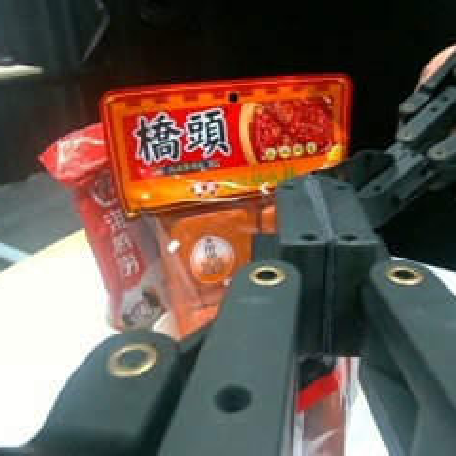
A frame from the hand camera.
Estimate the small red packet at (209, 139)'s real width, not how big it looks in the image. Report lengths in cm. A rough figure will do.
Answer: 8cm
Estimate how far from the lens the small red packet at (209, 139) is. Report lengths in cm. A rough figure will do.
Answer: 30cm
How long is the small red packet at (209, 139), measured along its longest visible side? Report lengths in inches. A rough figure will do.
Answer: 7in
